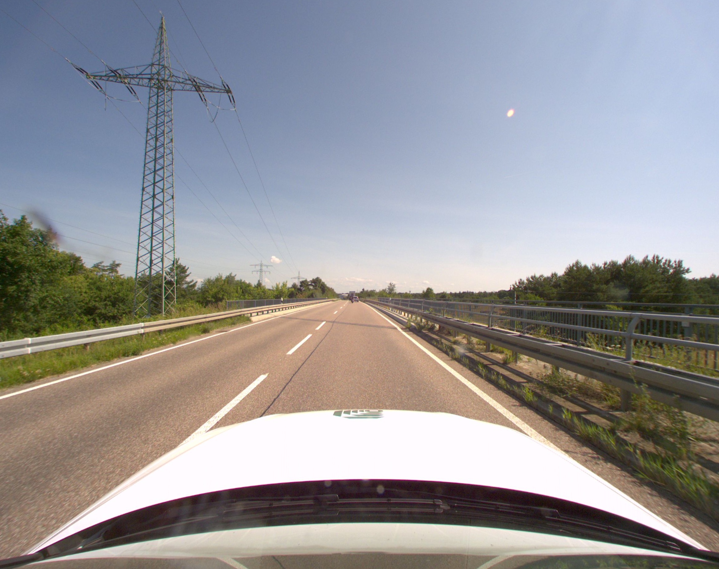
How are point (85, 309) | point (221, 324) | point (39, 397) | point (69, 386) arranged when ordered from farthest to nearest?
point (85, 309)
point (221, 324)
point (69, 386)
point (39, 397)

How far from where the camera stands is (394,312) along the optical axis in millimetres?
26469

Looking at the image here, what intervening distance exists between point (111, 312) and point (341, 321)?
35.6 m

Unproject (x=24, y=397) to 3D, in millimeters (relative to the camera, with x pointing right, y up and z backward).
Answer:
(-5521, -1837, -4857)

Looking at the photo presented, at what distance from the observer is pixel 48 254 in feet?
41.9

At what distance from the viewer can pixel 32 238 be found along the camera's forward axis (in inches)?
491

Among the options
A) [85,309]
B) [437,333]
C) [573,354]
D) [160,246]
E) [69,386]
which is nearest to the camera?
[573,354]

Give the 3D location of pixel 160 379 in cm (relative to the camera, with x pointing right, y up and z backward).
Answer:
(-390, -183, -585)

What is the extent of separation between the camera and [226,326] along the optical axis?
1482cm

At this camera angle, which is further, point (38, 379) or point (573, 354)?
point (38, 379)

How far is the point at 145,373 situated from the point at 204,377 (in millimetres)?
1556

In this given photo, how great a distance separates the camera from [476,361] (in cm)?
647

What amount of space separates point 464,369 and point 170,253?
3922 centimetres

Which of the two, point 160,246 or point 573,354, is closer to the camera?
point 573,354

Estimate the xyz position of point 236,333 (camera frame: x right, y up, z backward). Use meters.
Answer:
(-5.49, -2.14, -13.33)

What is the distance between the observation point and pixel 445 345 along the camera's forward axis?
8.36m

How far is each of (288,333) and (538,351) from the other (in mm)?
9908

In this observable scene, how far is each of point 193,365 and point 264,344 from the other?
3.00 m

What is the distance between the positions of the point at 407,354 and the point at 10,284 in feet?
48.4

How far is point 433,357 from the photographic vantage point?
765 centimetres

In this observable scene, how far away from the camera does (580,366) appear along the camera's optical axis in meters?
4.14

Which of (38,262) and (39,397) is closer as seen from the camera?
(39,397)

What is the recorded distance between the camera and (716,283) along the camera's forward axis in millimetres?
63950
